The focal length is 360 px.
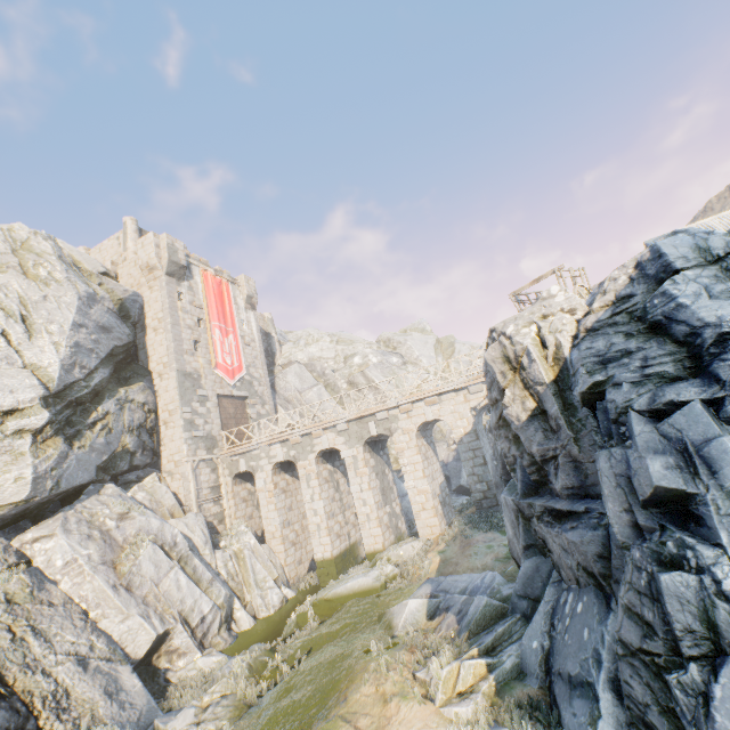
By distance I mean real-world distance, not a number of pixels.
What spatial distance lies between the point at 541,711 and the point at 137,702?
11907mm

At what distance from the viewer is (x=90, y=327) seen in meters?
18.2

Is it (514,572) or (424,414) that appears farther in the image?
(424,414)

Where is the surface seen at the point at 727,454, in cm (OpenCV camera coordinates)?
(460, 114, 464)

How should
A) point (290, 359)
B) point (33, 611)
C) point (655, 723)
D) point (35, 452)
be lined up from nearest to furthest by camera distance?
point (655, 723) → point (33, 611) → point (35, 452) → point (290, 359)

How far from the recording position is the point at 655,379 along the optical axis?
572 centimetres

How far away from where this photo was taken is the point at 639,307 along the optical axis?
6605mm

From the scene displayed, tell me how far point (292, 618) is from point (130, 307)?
1969cm

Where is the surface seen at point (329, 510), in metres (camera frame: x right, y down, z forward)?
(-1.99, 8.07, 20.27)

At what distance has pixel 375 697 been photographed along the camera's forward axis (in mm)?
7824

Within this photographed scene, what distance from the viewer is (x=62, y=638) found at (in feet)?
37.6

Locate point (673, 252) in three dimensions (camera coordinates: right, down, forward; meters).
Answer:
(5.49, -2.00, 6.50)

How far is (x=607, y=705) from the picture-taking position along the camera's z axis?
5.33 meters

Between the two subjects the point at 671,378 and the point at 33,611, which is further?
the point at 33,611

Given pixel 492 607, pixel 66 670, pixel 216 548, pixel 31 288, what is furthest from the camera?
pixel 216 548

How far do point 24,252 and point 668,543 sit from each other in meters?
25.7

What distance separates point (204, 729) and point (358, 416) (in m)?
12.6

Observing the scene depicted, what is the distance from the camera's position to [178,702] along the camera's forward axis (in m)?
11.8

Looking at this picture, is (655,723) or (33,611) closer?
(655,723)

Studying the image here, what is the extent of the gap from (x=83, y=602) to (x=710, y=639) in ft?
56.1

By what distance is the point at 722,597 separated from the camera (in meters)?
4.23

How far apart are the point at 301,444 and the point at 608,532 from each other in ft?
54.4

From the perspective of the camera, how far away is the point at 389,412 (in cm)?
1912
